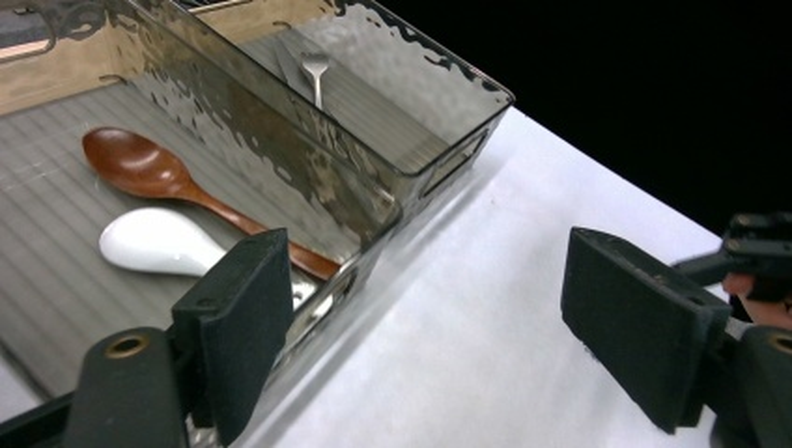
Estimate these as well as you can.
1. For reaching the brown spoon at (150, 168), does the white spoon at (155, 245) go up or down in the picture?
up
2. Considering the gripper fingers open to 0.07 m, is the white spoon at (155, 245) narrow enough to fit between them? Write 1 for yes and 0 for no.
1
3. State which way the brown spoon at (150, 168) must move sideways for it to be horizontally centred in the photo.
right
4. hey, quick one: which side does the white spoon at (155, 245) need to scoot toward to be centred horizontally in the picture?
right
